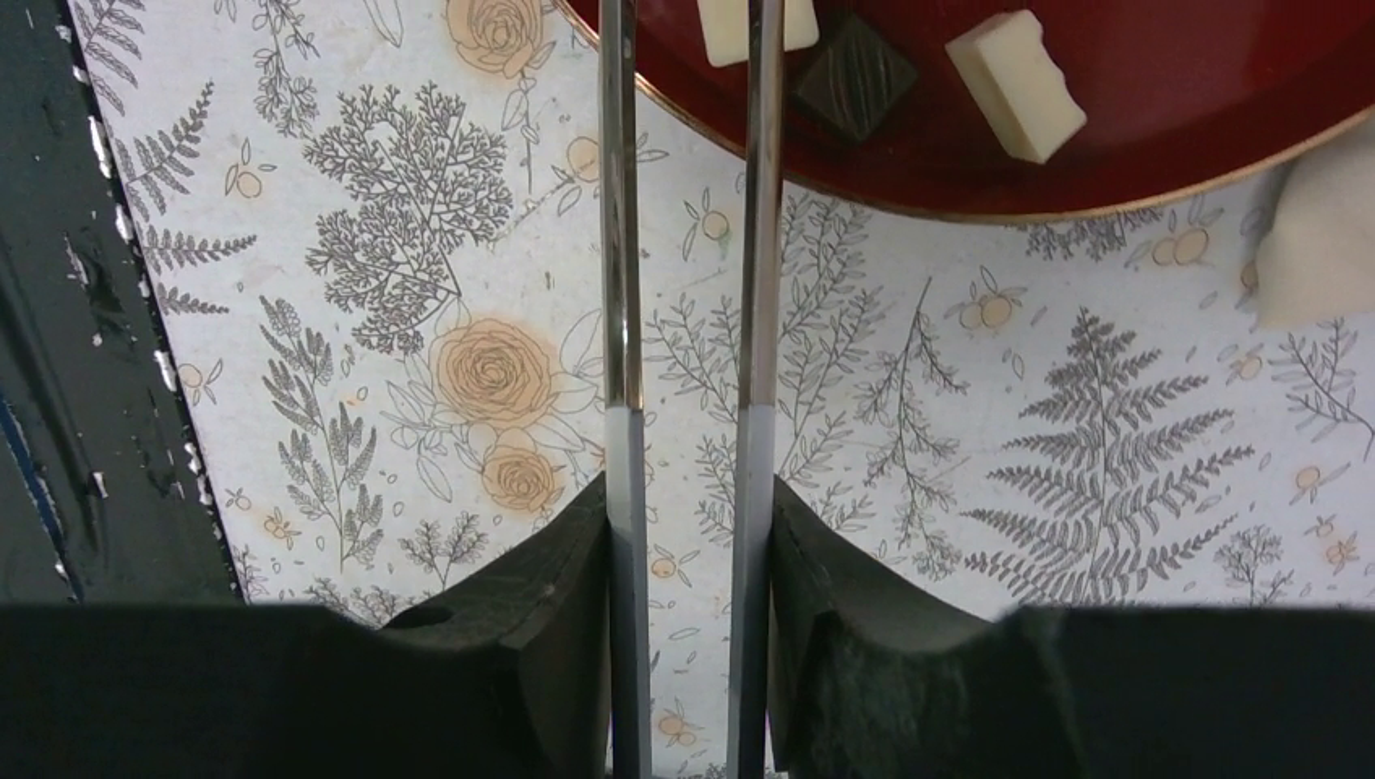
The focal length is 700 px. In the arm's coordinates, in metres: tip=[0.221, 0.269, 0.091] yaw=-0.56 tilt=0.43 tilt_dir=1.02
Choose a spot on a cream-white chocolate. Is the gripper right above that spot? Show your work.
Cream-white chocolate: pixel (1009, 72)
Going straight down, the gripper lands at: (693, 338)
Gap right in the picture ≈ 0.078 m
Gap up in the picture ≈ 0.079 m
Picture right, in the arm's axes = (cos(yaw), sin(yaw)) = (cos(-0.56), sin(-0.56)) = (0.847, -0.531)
Picture up, in the arm's axes = (-sin(yaw), cos(yaw)) = (0.531, 0.847)
Move = gap right · picture right + gap up · picture up = 0.078 · (0.847, -0.531) + 0.079 · (0.531, 0.847) = (0.108, 0.025) m
Goal = tip + move = (0.221, 0.269) + (0.108, 0.025) = (0.329, 0.294) m
Distance to move = √(0.108² + 0.025²) = 0.111 m
Lined up (within 0.02 m)? 0.111 ≥ 0.02, so no
